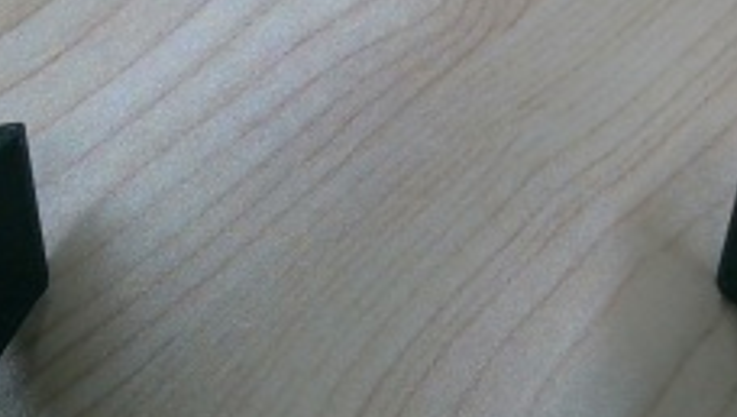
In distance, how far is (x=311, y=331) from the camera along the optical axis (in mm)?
129

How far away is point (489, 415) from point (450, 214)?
0.120ft

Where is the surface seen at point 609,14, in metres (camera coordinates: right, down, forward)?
(0.052, -0.042, 0.153)

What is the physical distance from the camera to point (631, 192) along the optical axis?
0.461 ft

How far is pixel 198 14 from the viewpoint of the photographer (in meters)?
0.15

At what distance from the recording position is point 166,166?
136 millimetres

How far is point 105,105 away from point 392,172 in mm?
60

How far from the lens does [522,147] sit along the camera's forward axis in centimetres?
14.2

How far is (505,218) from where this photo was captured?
5.41 inches

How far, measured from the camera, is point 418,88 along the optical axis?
0.14m

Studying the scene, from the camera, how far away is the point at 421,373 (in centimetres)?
12.8

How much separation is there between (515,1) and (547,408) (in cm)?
8.3

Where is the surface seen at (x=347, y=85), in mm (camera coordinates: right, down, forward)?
(-4, -25, 143)

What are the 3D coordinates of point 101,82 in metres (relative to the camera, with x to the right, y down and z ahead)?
(-0.055, -0.026, 0.140)

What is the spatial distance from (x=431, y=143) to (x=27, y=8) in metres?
0.09

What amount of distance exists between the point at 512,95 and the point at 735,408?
6.9 centimetres

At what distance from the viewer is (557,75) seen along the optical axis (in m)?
0.15

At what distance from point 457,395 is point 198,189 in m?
0.06
